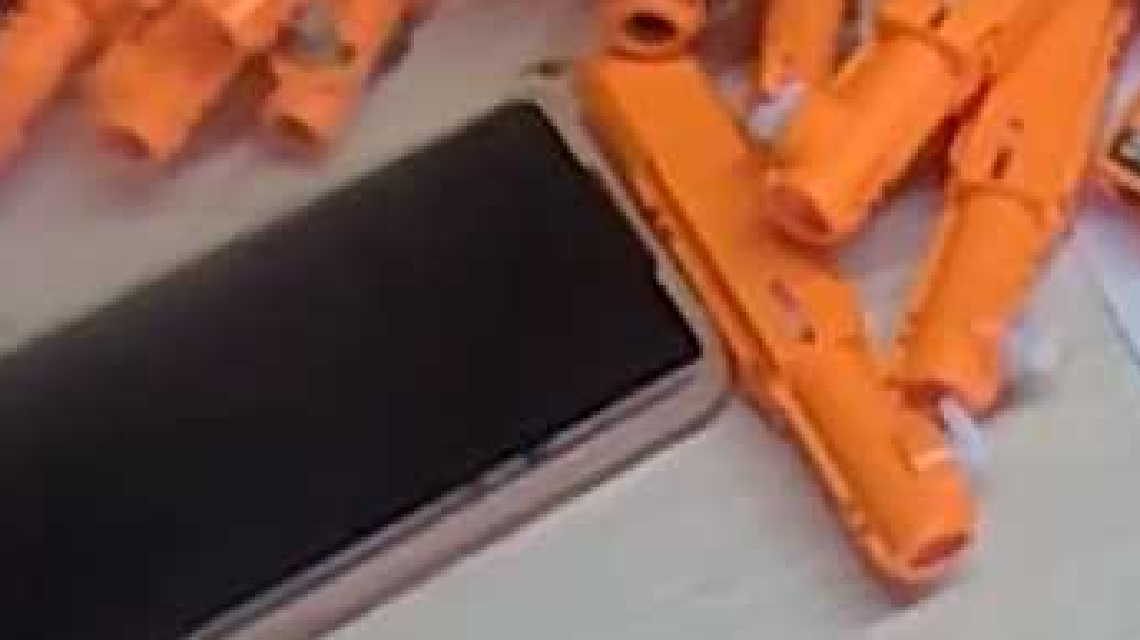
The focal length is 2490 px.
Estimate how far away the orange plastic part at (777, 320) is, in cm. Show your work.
Endpoints: (616, 51), (945, 575)
True size ≈ 10.6 cm
Size in pixels = √((945 − 616)² + (575 − 51)²) = 619 px
Depth = focal length × true size ÷ size in pixels = 2490 × 10.6 ÷ 619 = 42.6 cm
